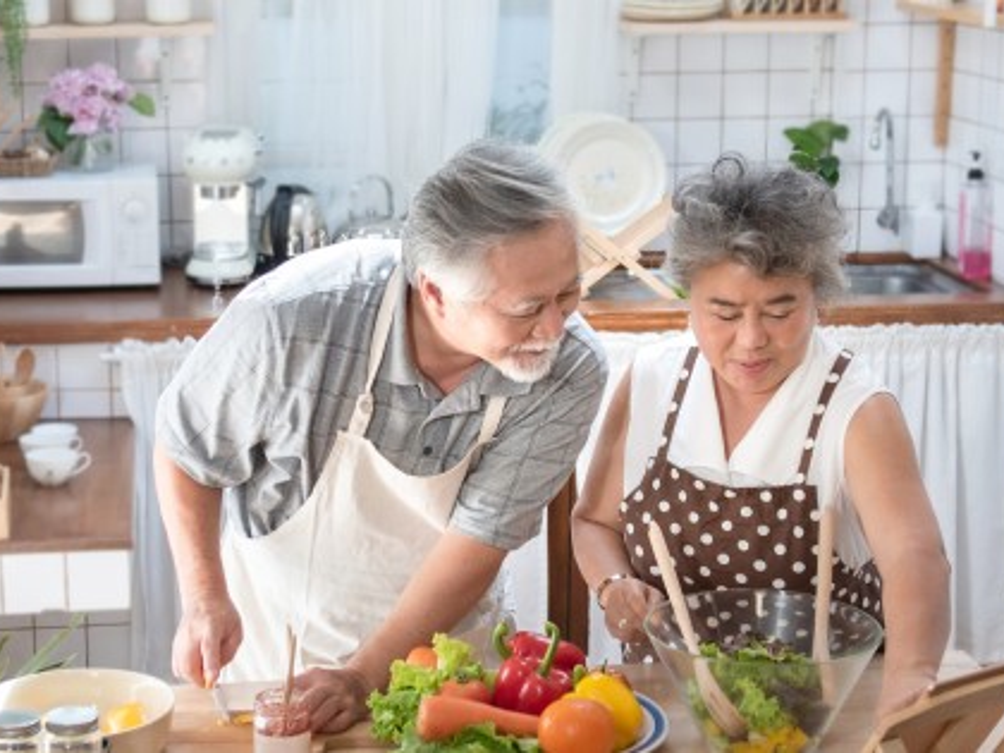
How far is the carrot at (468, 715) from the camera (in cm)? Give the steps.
Endpoints: (417, 716), (538, 717)
True size ~ 12.2 cm
Size in pixels = sqrt((538 - 417)**2 + (717 - 716)**2) = 121 px
Focal length ~ 2120 px
Depth = focal length * true size / size in pixels = 2120 * 12.2 / 121 = 213.8 cm
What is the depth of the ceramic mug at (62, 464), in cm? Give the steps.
Endpoints: (25, 465), (91, 462)
True size ~ 12.2 cm
Size in pixels = sqrt((91 - 25)**2 + (465 - 462)**2) = 66 px
Depth = focal length * true size / size in pixels = 2120 * 12.2 / 66 = 391.9 cm
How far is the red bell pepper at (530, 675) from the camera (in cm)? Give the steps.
Endpoints: (535, 635), (535, 716)
True size ~ 8.4 cm
Size in pixels = 716 - 635 = 81 px
Depth = focal length * true size / size in pixels = 2120 * 8.4 / 81 = 219.9 cm
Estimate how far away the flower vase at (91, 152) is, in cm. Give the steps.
Endpoints: (59, 156), (117, 152)
True size ~ 13.4 cm
Size in pixels = sqrt((117 - 59)**2 + (156 - 152)**2) = 58 px
Depth = focal length * true size / size in pixels = 2120 * 13.4 / 58 = 489.8 cm
